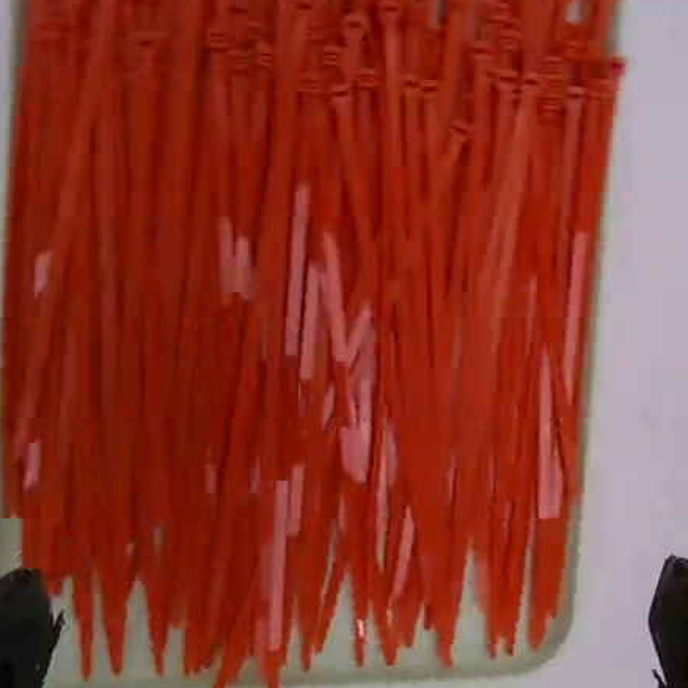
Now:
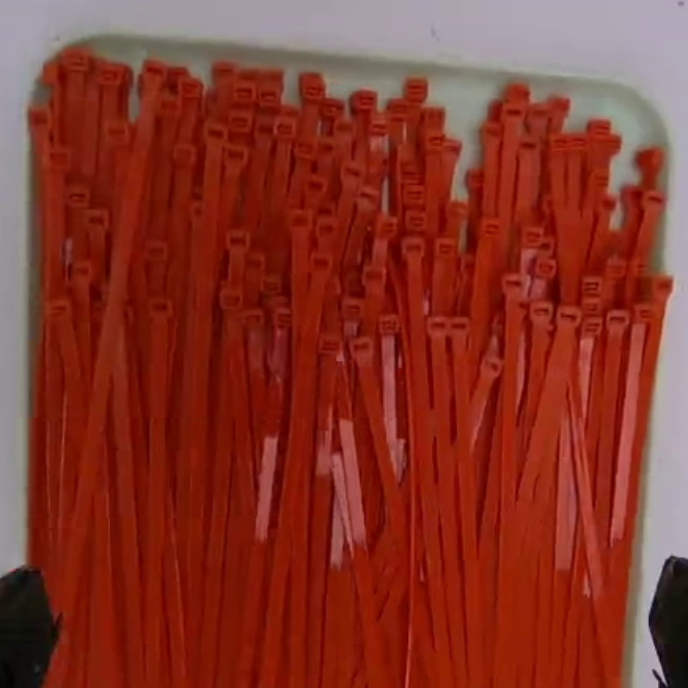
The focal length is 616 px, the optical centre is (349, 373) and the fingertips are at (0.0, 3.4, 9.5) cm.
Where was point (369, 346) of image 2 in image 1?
[348, 96]
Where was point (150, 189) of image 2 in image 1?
out of view
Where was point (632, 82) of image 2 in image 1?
out of view
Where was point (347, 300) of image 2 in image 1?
[328, 48]
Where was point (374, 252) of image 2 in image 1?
[353, 2]
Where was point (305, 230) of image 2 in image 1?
out of view
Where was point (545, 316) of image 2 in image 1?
[510, 86]
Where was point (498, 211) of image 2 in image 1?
out of view
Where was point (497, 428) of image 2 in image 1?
[465, 192]
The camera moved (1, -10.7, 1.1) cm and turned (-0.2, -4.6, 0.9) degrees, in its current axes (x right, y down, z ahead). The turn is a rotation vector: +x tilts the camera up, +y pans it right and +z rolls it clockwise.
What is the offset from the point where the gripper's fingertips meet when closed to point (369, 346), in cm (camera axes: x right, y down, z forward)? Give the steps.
Match in image 1: (348, 96)
Lens distortion: small
Corrected for the turn = (348, 96) rotated by (0.2, 4.6, -0.9) degrees = (393, 92)
Shift in y = 92 - 346 = -254 px
Pixels from centre = 92 - 373 = -281 px
Depth = (focal length * move down - pixels from centre * move ahead) / shift = (616 * (-10.7) - (-281) * 1.1) / (-254) = (-6591.2 - (-309.1)) / (-254) = -6282.1 / (-254) = 24.7 cm
Right of the camera = (x - centre x) * depth / focal length = (369 - 349) * 24.7 / 616 = 0.8 cm
Down from the camera = (y - centre y) * depth / focal length = (346 - 373) * 24.7 / 616 = -1.1 cm
From the fingertips = (right, down, depth) - fingertips = (0.8, -1.1, 24.7) - (0.0, 3.4, 9.5) = (0.8, -4.5, 15.2) cm
Would the fingertips close on that exact spot? no
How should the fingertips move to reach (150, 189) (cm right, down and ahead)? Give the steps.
Match in image 1: out of view, so can't triangulate
Depth by eye: about 23.6 cm
Right of the camera = (x - centre x) * depth / focal length = (150 - 349) * 23.6 / 616 = -7.6 cm
Down from the camera = (y - centre y) * depth / focal length = (189 - 373) * 23.6 / 616 = -7.0 cm
From the fingertips = (right, down, depth) - fingertips = (-7.6, -7.0, 23.6) - (0.0, 3.4, 9.5) = (-7.6, -10.4, 14.1) cm
Would the fingertips close on that exact spot? no
